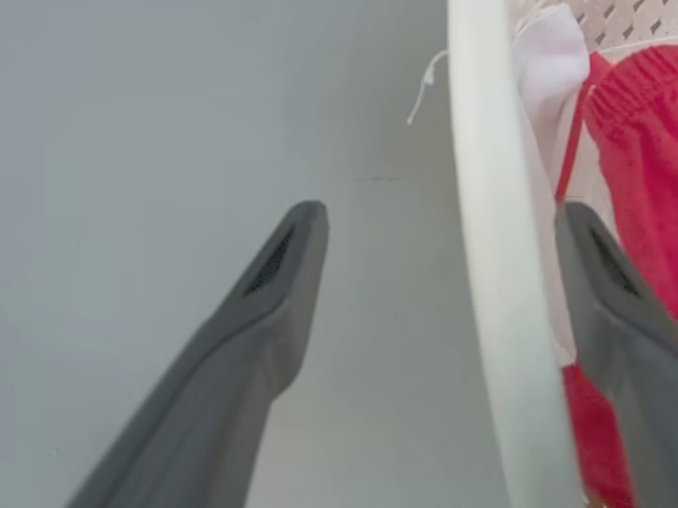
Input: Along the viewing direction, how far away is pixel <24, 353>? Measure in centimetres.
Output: 26.4
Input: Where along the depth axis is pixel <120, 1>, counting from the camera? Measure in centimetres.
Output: 27.2
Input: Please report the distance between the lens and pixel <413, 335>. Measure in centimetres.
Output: 24.5
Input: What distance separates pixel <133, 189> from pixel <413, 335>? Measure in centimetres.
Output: 13.7
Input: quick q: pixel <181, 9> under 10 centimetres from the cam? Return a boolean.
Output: False
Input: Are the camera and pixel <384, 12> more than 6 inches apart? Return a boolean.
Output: True
